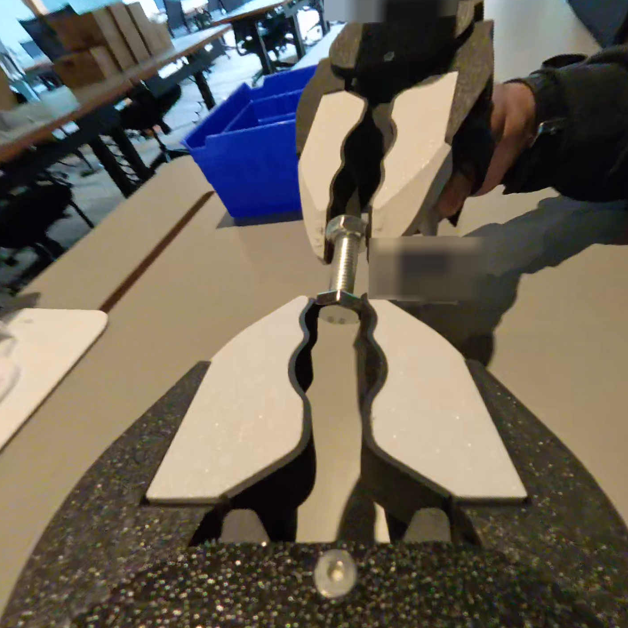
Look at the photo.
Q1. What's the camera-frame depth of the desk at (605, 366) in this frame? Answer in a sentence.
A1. The depth is 20.8cm.

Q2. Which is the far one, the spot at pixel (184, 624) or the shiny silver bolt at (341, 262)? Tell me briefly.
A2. Probably the shiny silver bolt at (341, 262).

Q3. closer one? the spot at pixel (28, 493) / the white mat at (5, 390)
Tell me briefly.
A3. the spot at pixel (28, 493)

